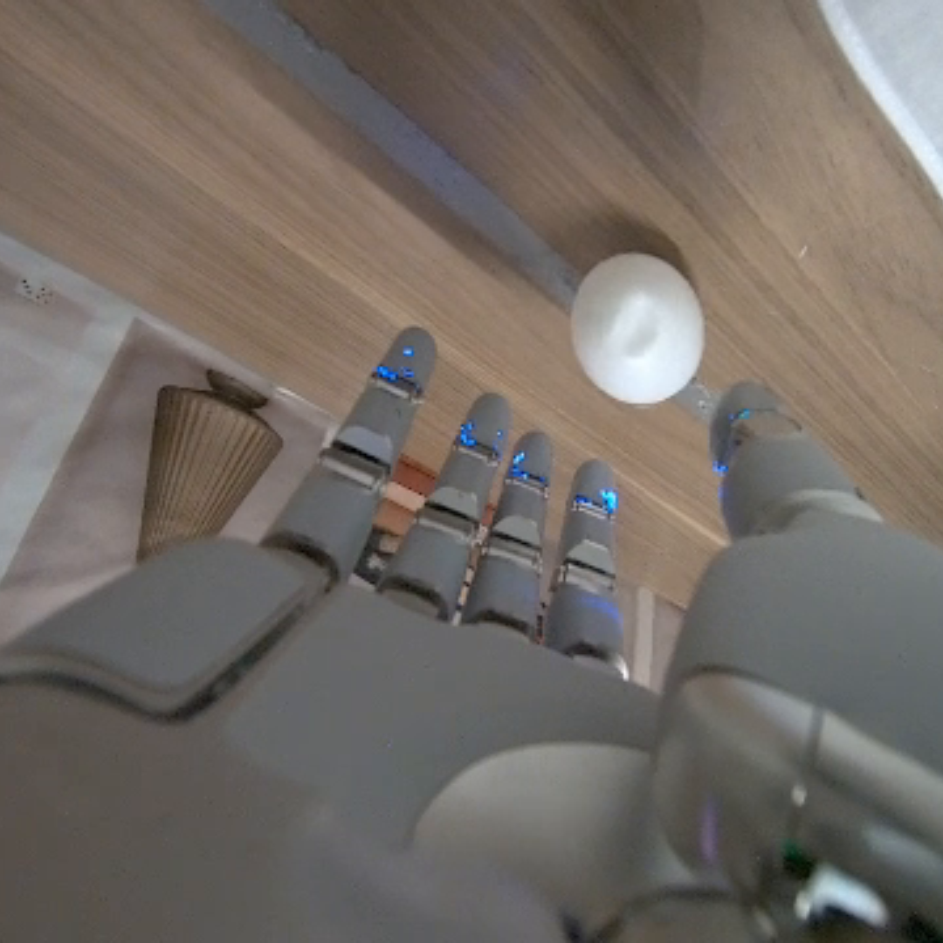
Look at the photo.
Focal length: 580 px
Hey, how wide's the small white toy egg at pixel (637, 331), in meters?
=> 0.043 m
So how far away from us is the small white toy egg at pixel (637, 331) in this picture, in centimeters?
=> 18.3 cm
